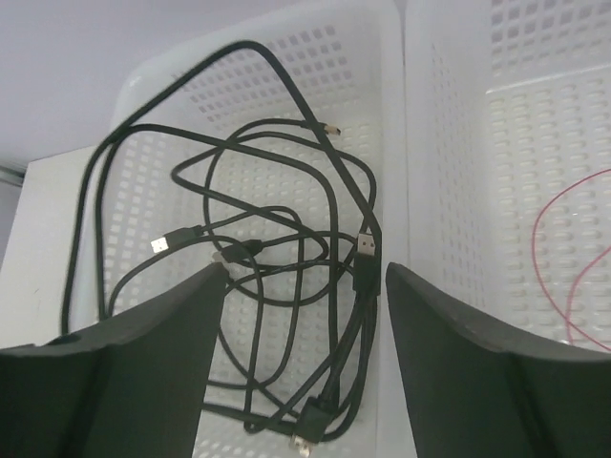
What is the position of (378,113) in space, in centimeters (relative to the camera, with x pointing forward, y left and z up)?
(32.9, -6.3, 10.7)

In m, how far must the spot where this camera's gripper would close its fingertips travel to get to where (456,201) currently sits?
0.13

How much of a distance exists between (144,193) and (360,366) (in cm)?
24.9

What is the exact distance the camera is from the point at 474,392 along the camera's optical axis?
0.07 m

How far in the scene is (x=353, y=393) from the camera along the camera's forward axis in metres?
0.28

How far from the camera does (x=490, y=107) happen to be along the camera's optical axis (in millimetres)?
299

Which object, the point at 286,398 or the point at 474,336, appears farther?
the point at 286,398

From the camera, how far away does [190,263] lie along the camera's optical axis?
0.38 meters

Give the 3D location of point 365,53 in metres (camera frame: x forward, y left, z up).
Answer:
(0.289, -0.046, 0.141)

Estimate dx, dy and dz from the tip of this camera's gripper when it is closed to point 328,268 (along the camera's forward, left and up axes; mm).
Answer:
(174, -21, -13)

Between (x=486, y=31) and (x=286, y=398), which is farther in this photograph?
(x=286, y=398)

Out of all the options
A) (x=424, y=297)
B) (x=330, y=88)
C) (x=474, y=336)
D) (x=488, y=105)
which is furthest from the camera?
(x=330, y=88)

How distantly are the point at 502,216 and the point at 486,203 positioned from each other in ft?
0.05

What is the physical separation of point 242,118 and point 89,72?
0.16m

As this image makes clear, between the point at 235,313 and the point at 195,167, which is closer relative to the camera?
the point at 235,313

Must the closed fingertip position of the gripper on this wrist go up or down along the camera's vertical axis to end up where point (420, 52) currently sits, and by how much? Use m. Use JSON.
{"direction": "up", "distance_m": 0.131}

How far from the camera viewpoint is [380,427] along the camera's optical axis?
18.6 centimetres

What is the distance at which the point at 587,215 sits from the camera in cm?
25.4

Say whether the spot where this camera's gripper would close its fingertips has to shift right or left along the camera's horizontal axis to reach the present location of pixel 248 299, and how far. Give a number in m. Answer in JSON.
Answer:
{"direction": "left", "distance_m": 0.053}

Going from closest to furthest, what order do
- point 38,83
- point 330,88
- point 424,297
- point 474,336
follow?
point 474,336
point 424,297
point 330,88
point 38,83

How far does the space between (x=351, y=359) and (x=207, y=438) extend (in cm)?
15.9

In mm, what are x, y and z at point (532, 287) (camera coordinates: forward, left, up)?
(257, -157, -37)

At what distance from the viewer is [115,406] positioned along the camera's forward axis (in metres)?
0.07

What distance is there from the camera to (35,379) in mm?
49

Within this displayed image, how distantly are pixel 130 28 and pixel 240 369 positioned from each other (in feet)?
1.02

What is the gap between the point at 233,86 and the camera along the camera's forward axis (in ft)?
1.15

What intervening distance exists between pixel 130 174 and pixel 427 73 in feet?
0.88
